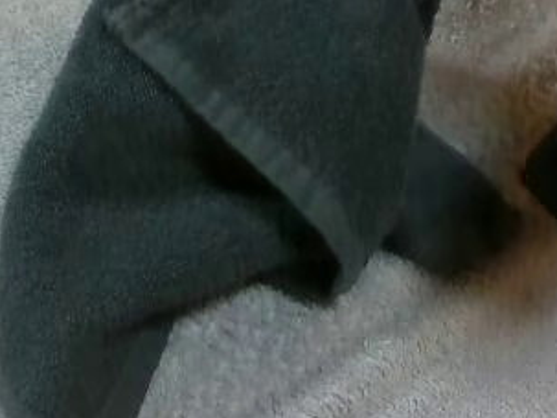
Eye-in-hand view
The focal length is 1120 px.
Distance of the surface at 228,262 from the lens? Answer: The depth is 0.394 m.
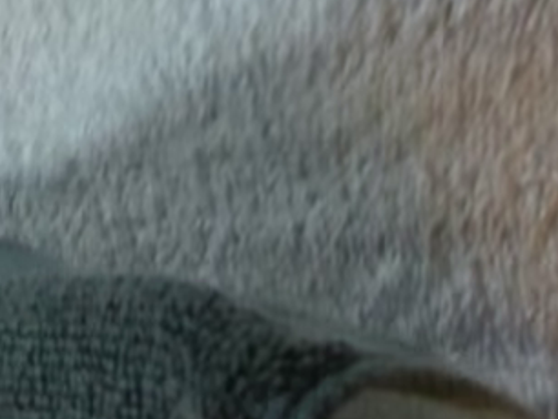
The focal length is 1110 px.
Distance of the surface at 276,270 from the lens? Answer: The depth is 0.255 m.
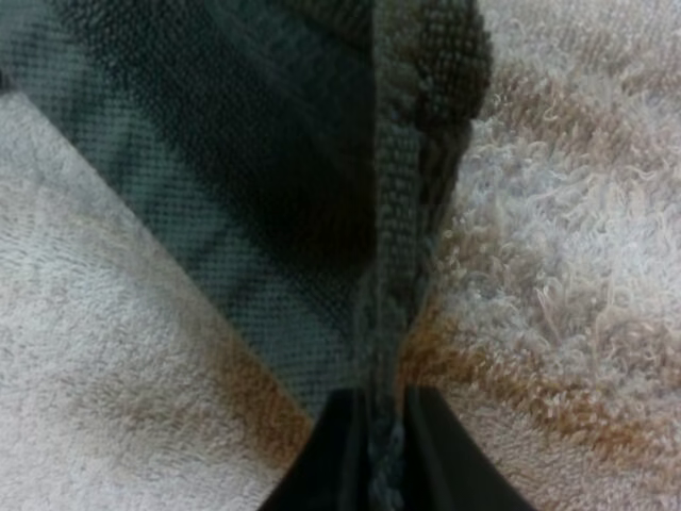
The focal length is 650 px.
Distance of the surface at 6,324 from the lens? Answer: The depth is 0.180 m.
